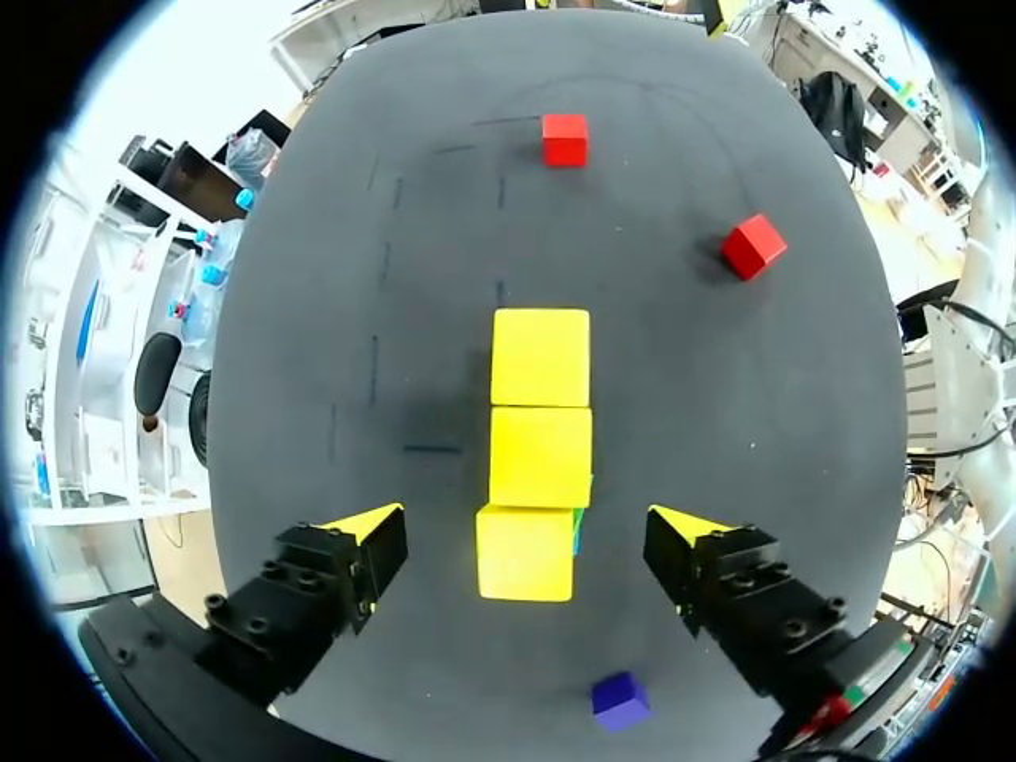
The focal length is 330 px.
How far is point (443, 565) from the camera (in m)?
0.184
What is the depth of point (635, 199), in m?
0.200
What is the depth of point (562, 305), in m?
0.195
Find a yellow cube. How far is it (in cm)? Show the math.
Position in the image: (542, 345)
Edge pixels: (493, 356), (590, 359)
Size in pixels = √((590 - 493)² + (359 - 356)²) = 97 px
Real size ≈ 3.0 cm
Distance from the camera = focal length × real size / size in pixels = 330 × 3.0 / 97 = 10.2 cm
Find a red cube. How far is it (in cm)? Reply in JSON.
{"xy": [565, 130], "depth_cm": 17.9}
